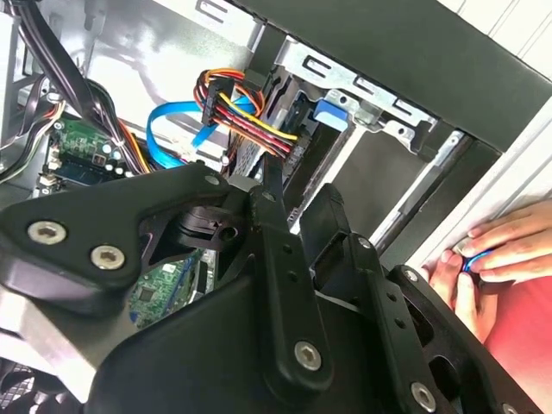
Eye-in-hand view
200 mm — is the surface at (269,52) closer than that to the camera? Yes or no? yes
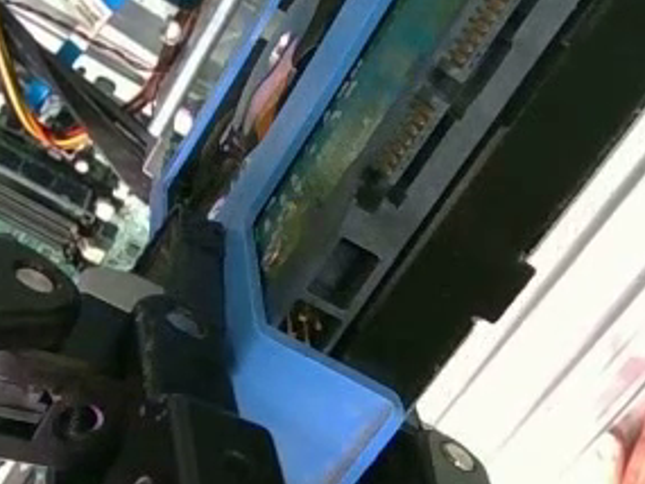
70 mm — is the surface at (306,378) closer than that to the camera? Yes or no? no
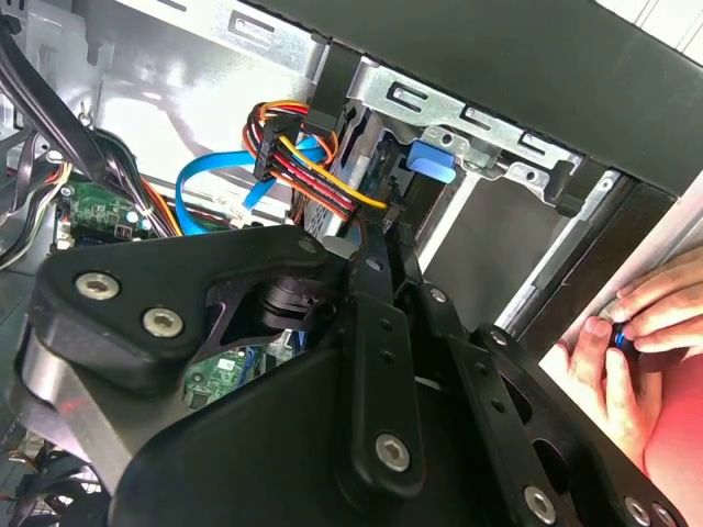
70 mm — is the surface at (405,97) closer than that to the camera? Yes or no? no
